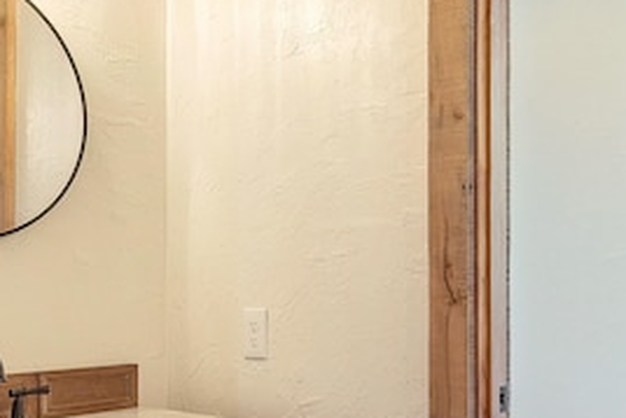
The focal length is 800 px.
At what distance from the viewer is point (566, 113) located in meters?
3.05

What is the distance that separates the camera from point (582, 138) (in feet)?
9.82

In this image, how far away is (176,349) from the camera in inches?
87.6

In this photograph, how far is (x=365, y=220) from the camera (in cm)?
179

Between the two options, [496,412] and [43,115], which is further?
[43,115]

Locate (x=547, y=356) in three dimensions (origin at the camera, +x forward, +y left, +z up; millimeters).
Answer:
(3024, -922, -577)

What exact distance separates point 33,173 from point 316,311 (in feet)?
2.43

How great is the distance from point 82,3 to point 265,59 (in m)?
0.48

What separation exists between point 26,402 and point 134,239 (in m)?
0.49

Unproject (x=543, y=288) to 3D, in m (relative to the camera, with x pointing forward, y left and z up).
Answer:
(3.06, -0.91, -0.31)

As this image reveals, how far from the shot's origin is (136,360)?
218 cm

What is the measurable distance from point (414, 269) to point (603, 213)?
152 centimetres

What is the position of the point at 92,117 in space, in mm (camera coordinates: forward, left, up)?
(2137, 541, 221)

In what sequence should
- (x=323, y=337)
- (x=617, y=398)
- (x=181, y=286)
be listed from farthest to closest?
(x=617, y=398) → (x=181, y=286) → (x=323, y=337)

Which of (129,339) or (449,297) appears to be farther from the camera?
(129,339)

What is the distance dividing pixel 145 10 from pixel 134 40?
0.10 meters

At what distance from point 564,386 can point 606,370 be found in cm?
19

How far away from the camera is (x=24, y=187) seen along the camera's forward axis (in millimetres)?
1993

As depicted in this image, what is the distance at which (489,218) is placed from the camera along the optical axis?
1.60 metres

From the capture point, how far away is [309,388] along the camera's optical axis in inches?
73.8

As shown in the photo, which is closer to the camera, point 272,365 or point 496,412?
point 496,412

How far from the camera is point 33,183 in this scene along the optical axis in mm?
2009

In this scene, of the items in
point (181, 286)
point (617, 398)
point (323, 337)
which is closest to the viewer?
point (323, 337)
